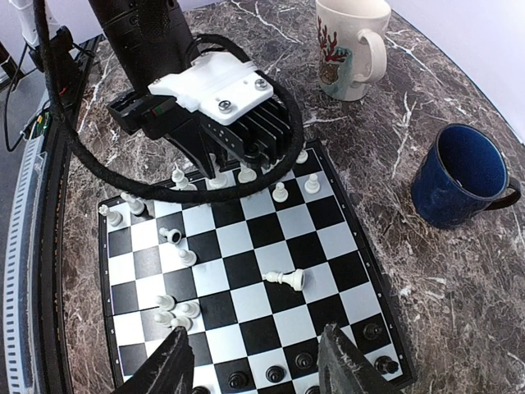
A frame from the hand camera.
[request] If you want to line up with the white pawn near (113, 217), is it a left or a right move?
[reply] Left
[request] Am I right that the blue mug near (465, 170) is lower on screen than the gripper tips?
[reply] Nope
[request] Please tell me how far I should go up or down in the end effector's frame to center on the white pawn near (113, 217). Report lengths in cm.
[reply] 5.7cm down
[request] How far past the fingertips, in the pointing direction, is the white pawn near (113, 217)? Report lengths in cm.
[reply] About 18.9cm
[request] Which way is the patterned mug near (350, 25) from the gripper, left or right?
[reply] Right
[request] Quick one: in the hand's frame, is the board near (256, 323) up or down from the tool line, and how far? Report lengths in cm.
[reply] 11.4cm down
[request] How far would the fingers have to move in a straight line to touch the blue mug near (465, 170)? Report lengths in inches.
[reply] About 11.9in
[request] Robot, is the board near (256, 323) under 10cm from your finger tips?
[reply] Nope
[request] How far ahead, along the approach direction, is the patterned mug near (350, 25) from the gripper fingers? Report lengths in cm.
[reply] About 25.1cm
